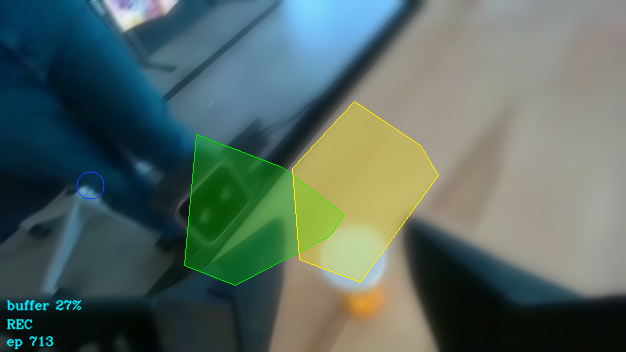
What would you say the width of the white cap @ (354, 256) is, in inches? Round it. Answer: 1
